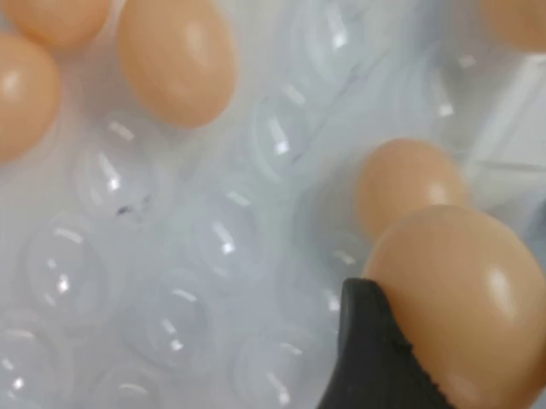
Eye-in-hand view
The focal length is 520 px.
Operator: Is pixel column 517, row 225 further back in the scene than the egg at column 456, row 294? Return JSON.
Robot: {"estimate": true}
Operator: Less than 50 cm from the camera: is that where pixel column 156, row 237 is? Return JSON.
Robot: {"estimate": true}
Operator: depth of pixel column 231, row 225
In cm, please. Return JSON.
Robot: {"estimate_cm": 24}
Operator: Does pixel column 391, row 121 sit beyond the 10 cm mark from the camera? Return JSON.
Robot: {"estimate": true}
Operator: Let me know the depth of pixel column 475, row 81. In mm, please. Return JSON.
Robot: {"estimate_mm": 238}
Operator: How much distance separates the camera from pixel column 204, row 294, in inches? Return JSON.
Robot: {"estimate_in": 10}
